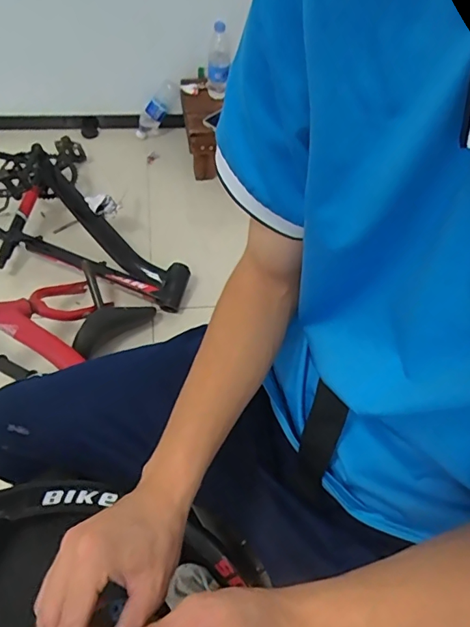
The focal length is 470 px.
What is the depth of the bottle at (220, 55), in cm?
138.1
